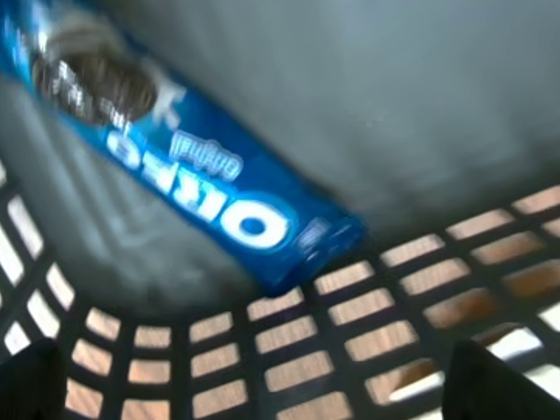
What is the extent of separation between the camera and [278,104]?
246 mm

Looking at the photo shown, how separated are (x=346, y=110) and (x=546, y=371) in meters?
0.14

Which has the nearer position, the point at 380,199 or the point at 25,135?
the point at 25,135

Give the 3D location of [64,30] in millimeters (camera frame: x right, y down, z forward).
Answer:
(-85, -71, 191)

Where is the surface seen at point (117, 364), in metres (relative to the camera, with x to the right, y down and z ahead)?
(-0.074, 0.070, 0.226)

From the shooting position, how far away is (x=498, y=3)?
248mm

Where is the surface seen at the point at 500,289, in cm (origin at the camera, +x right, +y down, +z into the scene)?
(9.3, 3.3, 22.0)

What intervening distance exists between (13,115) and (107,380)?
0.412ft

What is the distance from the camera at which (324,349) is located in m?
0.22

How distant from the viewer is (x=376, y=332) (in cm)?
22.0

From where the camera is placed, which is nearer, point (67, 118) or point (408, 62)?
point (67, 118)

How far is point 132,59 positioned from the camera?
7.99 inches

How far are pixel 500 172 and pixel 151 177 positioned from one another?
182mm

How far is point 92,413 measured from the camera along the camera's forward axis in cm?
19.9

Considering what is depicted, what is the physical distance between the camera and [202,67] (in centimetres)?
23.4

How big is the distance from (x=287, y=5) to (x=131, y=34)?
0.240 feet

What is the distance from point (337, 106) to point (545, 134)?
4.56 inches

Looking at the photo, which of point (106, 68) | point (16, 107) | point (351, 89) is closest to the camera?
point (106, 68)

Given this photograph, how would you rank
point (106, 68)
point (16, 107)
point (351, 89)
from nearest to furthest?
point (106, 68)
point (16, 107)
point (351, 89)

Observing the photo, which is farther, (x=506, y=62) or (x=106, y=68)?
(x=506, y=62)

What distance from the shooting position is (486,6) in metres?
0.25

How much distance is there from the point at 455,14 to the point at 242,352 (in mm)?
191

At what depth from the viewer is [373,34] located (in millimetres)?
243
